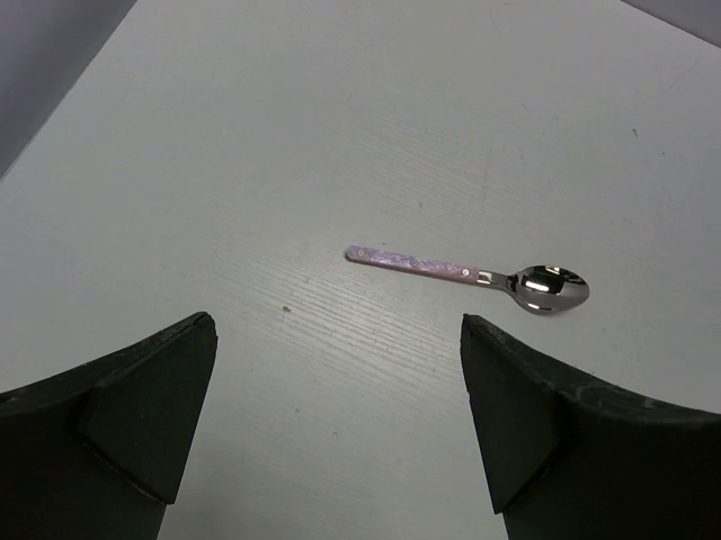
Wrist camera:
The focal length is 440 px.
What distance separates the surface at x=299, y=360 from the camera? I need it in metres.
0.348 m
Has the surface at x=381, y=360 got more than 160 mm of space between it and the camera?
yes
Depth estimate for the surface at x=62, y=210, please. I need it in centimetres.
35.2 cm
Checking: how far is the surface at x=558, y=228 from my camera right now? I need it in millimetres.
412 mm
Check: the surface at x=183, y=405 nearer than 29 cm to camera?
yes
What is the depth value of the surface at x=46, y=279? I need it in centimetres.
33.7 cm
